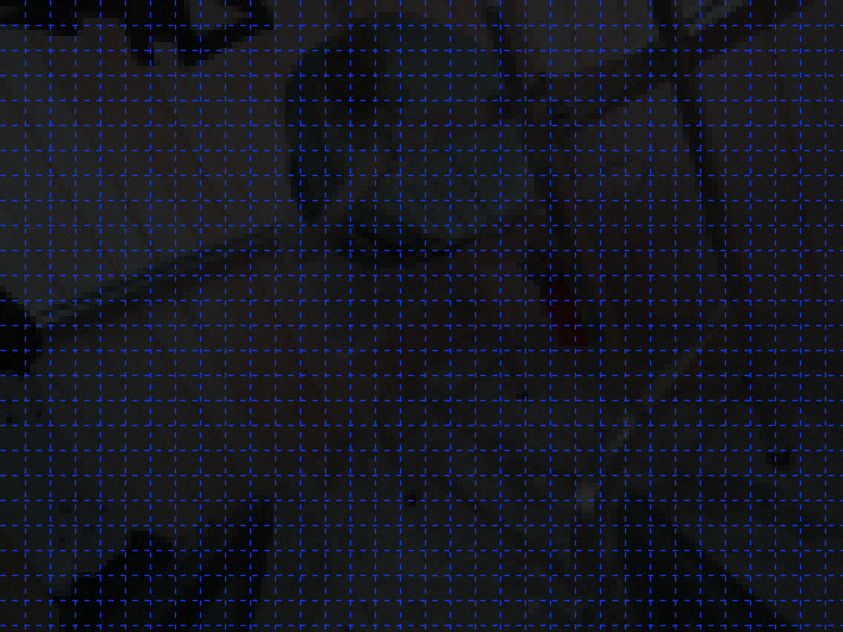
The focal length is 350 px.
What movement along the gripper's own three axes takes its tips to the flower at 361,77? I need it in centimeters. Expressed in the hand's own frame, the displacement to the flower at 361,77 is 6.2 cm to the left, 11.6 cm up and 27.3 cm forward.
